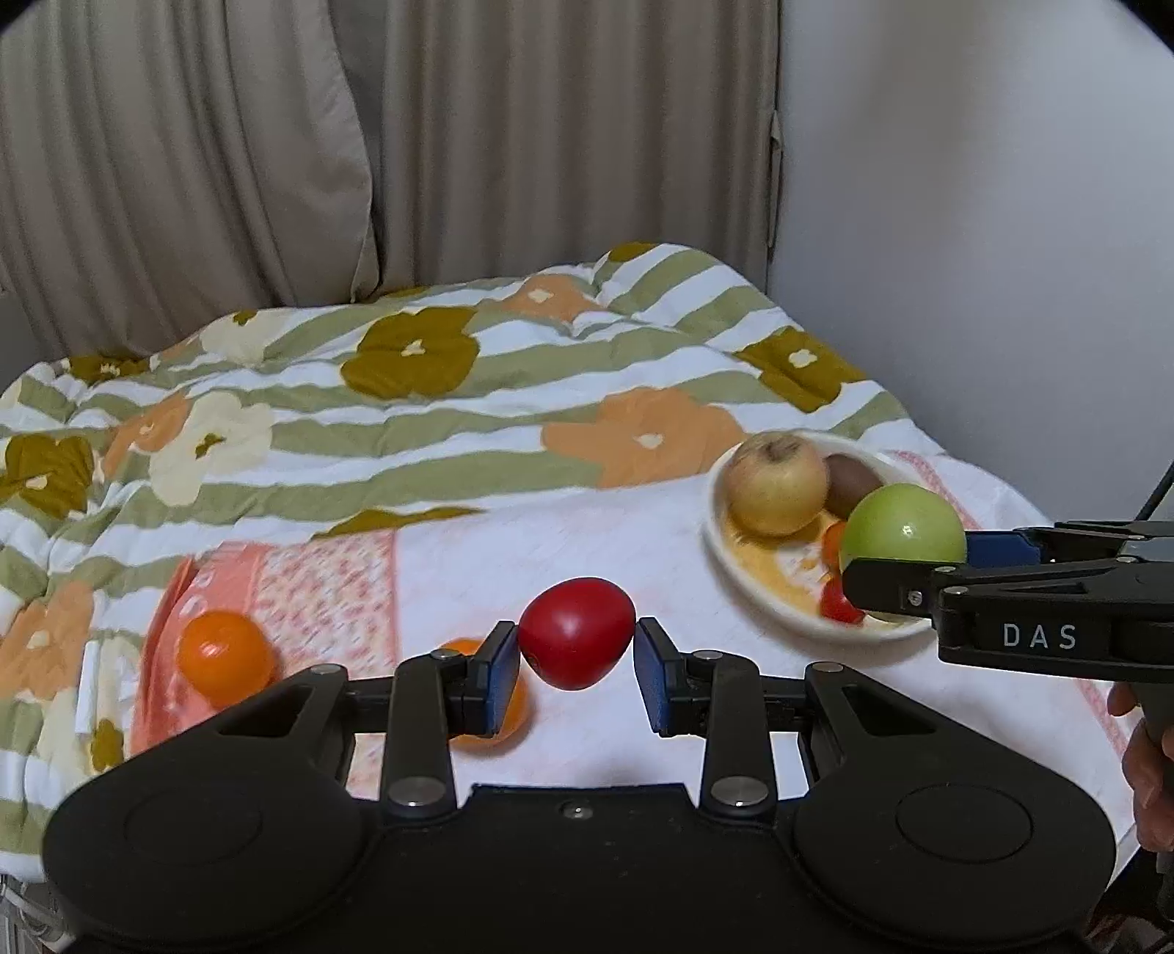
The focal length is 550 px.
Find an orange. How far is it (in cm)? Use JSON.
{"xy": [226, 657], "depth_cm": 26.1}
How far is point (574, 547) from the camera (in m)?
0.379
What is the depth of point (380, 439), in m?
0.789
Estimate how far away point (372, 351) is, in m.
0.953
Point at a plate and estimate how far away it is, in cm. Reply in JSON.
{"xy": [780, 574], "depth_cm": 35.1}
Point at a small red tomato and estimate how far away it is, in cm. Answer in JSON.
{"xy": [577, 627], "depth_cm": 14.1}
